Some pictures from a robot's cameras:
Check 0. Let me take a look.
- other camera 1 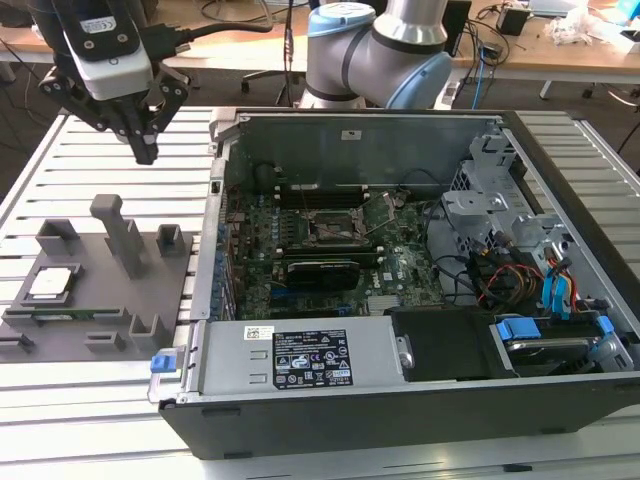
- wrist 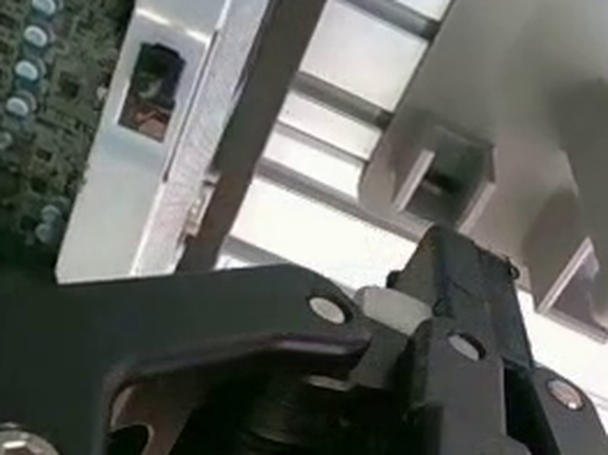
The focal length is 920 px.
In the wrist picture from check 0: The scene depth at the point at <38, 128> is 14.5 inches.
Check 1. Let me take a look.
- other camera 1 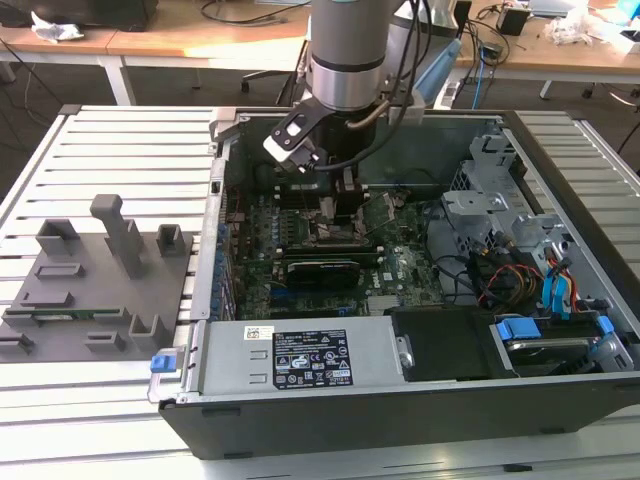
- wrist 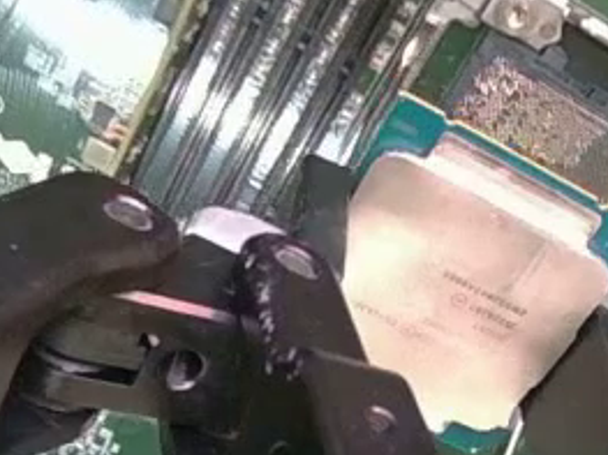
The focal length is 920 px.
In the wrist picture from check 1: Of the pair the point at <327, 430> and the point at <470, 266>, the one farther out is the point at <470, 266>.
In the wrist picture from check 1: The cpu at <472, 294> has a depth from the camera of 5.5 inches.
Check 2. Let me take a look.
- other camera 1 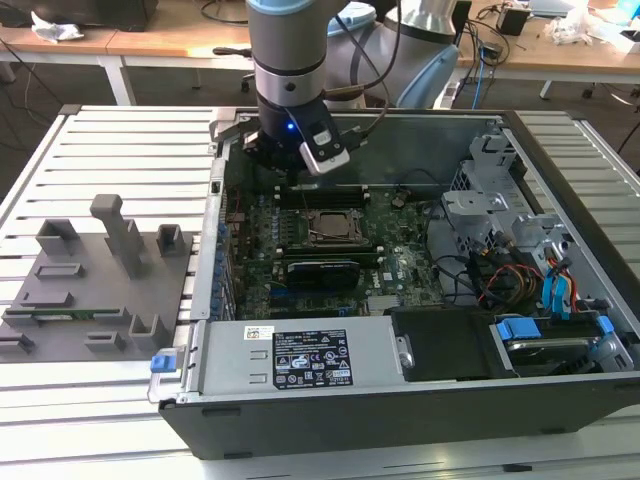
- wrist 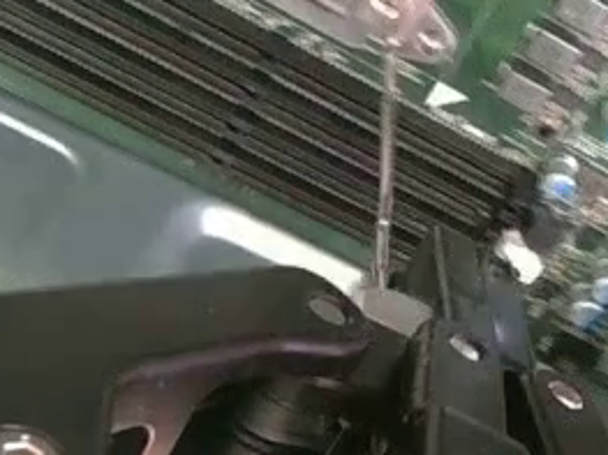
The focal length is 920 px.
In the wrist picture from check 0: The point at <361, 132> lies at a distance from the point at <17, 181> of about 5.4 inches.
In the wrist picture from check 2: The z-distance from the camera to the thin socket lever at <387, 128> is 8.3 inches.
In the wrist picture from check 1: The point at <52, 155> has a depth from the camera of 8.6 inches.
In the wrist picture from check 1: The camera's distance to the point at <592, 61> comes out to 7.6 inches.
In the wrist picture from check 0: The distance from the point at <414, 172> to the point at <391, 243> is 2.7 inches.
